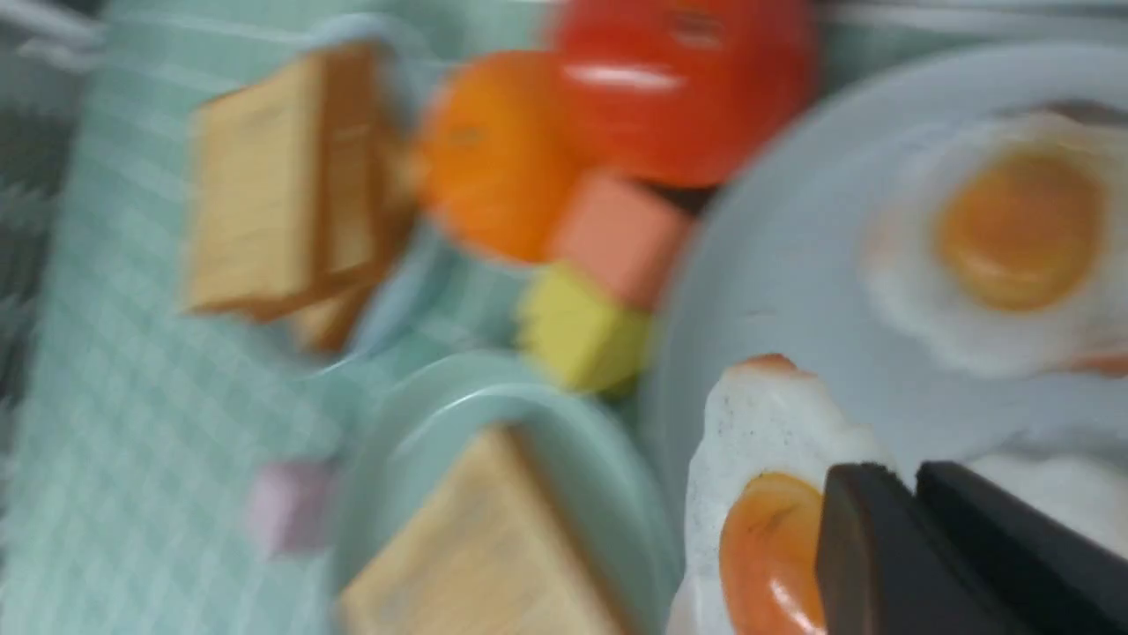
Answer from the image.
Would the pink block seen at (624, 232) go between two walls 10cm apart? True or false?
true
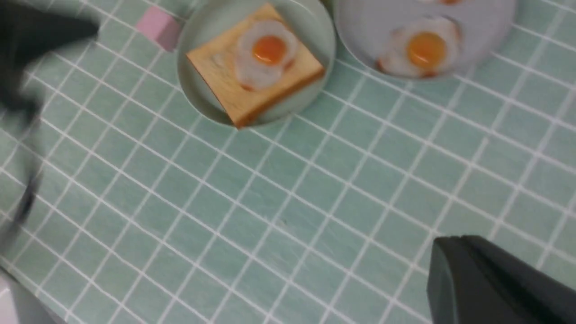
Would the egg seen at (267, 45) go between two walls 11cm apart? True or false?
true
